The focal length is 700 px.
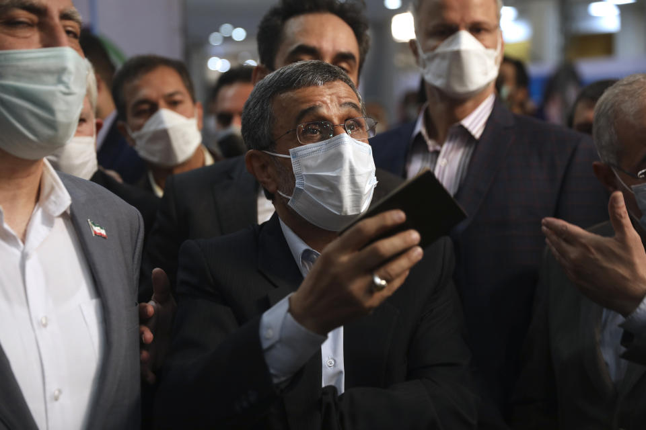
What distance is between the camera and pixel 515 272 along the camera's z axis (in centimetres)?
276

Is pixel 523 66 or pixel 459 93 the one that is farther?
pixel 523 66

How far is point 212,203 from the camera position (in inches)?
109

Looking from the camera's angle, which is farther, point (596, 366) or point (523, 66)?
point (523, 66)

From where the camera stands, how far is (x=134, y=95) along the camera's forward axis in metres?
3.81

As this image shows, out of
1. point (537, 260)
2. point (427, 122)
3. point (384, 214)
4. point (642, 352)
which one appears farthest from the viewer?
point (427, 122)

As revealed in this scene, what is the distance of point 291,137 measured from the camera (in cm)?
212

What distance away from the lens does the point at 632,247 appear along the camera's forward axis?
201 centimetres

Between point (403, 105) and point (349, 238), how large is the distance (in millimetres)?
9107

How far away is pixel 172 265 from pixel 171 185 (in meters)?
0.35

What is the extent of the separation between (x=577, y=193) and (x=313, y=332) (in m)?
1.61

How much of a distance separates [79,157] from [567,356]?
6.63 ft

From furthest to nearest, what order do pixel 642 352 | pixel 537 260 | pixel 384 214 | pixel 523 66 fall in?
1. pixel 523 66
2. pixel 537 260
3. pixel 642 352
4. pixel 384 214

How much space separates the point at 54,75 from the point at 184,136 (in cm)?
193

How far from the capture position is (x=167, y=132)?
3723mm

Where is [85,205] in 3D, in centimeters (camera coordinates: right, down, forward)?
(-65, -3, 192)

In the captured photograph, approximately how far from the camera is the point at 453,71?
3.08 metres

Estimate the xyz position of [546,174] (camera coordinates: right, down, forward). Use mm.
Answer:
(918, -168, 2885)

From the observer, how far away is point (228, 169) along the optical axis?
292cm

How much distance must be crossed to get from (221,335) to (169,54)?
13.9 feet

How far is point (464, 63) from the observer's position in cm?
304

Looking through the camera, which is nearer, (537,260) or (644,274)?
(644,274)

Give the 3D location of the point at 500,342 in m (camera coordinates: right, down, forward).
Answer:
(0.70, 0.50, 2.75)
